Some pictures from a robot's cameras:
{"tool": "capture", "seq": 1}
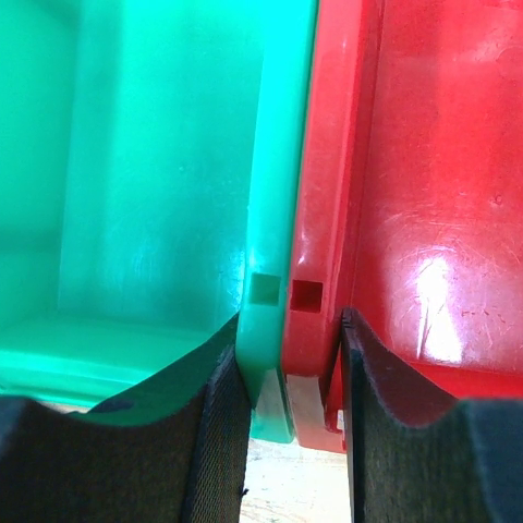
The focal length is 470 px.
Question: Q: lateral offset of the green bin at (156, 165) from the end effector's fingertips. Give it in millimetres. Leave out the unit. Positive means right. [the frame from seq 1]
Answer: -60

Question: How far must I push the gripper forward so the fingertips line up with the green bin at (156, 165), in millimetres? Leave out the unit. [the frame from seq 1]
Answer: 70

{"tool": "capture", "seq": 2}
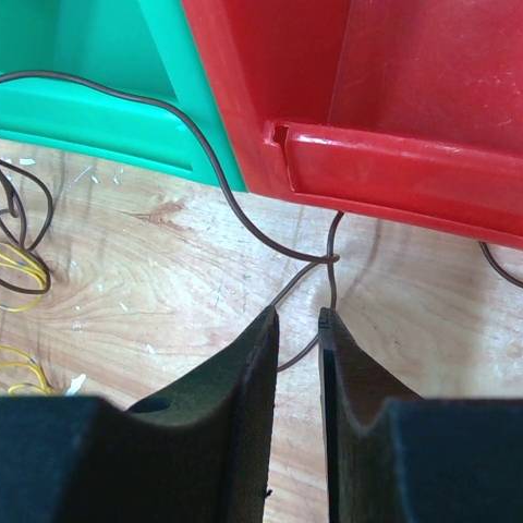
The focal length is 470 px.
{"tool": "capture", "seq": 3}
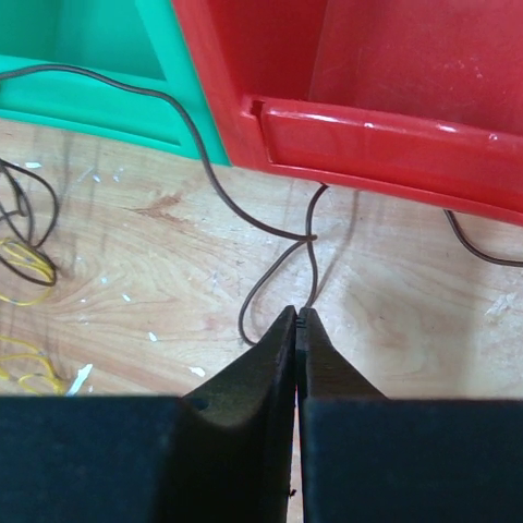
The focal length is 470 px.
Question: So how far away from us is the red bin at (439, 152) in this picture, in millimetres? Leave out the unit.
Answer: 120

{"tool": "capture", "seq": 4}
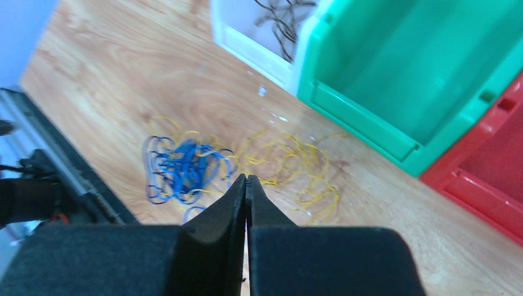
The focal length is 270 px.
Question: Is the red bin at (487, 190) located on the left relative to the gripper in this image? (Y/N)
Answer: N

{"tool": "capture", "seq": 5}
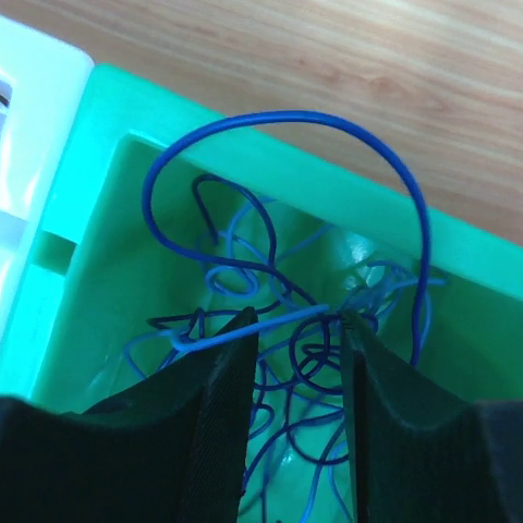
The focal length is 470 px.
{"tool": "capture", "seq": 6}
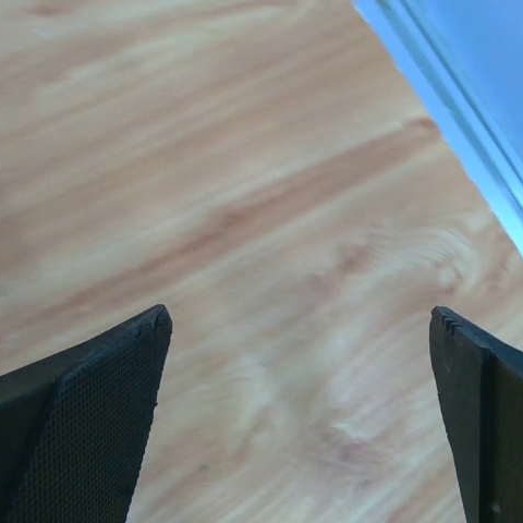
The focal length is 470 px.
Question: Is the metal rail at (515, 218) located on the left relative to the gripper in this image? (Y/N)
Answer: N

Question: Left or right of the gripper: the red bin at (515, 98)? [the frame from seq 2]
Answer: right

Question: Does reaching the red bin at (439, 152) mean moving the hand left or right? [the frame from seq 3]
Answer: right

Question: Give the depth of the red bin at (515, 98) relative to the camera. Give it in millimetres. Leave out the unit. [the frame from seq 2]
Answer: 140

